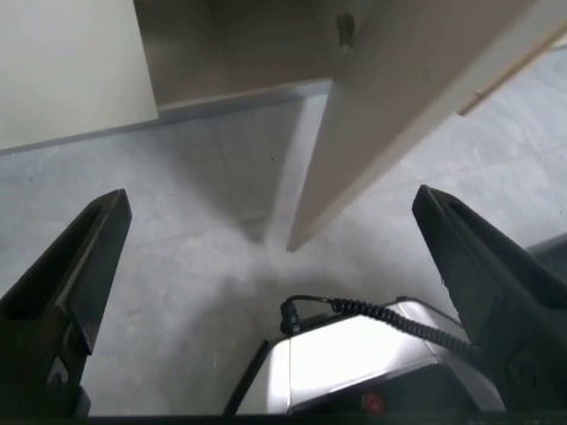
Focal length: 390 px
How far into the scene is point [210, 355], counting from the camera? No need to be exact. roughly 30 inches
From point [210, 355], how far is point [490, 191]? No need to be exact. roughly 31 inches
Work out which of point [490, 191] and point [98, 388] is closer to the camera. point [98, 388]
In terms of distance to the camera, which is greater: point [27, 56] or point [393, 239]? point [393, 239]
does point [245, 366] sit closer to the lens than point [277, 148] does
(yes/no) yes
